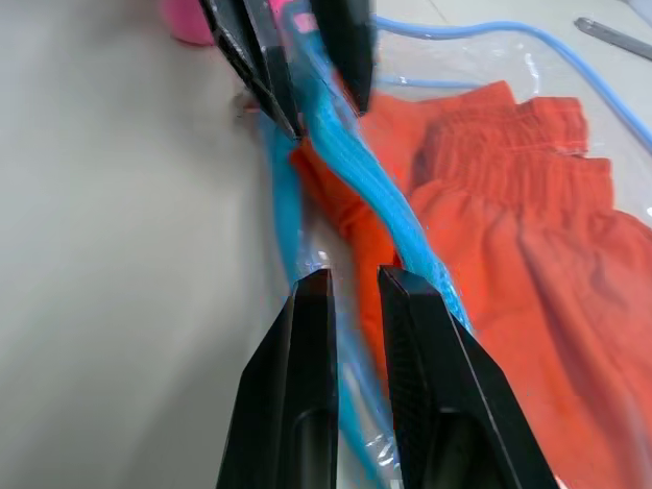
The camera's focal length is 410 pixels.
The depth of the spot at pixel (441,302) is 7.5 centimetres.
Of the spot at pixel (462,132) and the spot at pixel (360,33), the one with the larger depth is the spot at pixel (462,132).
In this image, the depth of the spot at pixel (521,279) is roughly 16.7 centimetres.
